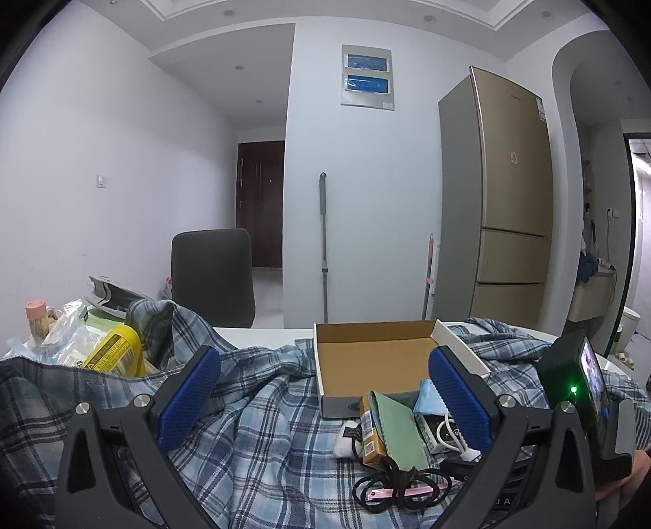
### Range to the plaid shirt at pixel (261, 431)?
The depth is 22.9 centimetres.

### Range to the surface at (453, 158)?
The depth is 115.7 centimetres.

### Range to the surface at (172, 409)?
The depth is 6.7 centimetres.

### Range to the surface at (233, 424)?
The depth is 22.1 centimetres.

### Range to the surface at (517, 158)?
The depth is 83.1 centimetres.

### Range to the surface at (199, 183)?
The depth is 262.6 centimetres.

